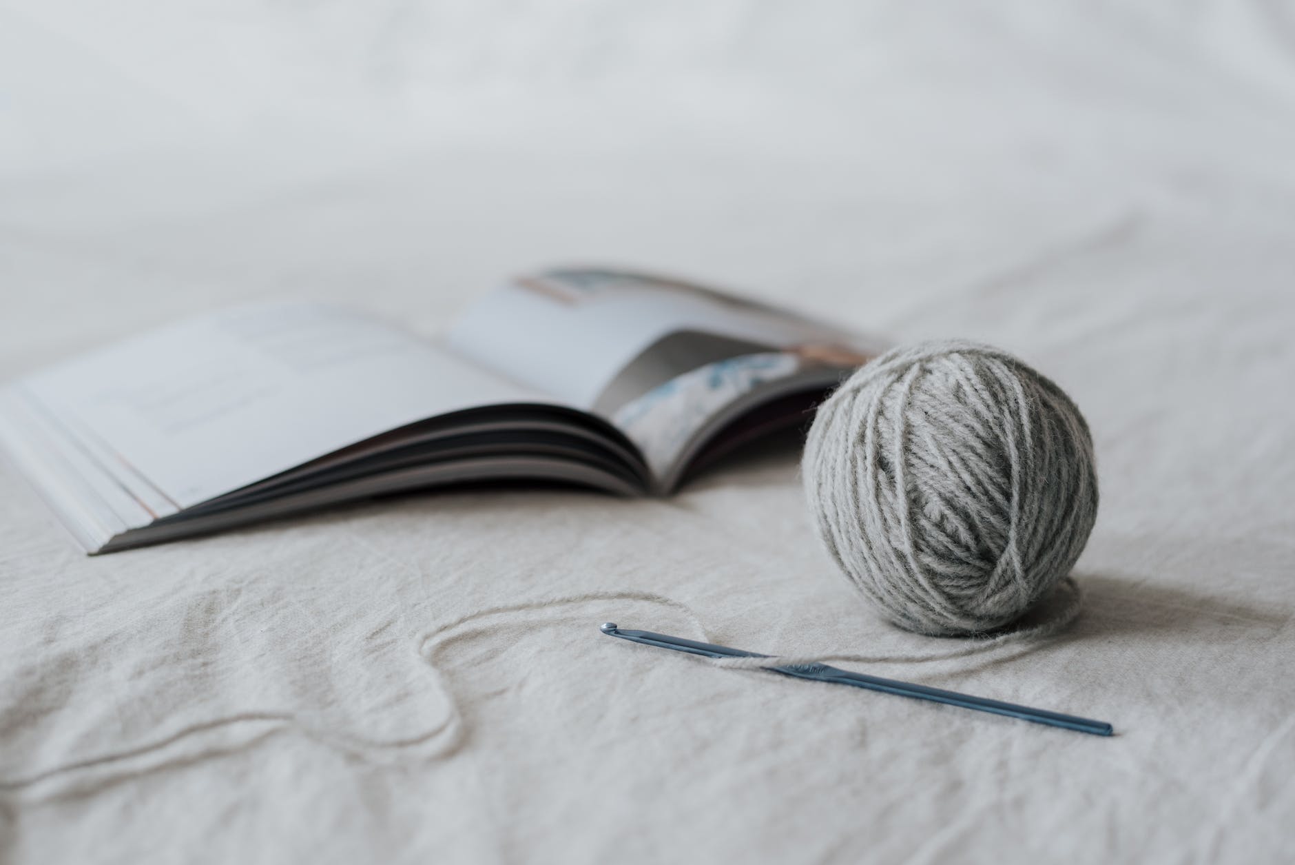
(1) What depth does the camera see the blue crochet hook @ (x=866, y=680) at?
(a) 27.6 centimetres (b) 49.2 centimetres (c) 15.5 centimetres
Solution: (b) 49.2 centimetres
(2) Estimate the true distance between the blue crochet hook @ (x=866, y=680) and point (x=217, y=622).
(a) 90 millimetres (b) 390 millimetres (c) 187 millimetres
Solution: (c) 187 millimetres
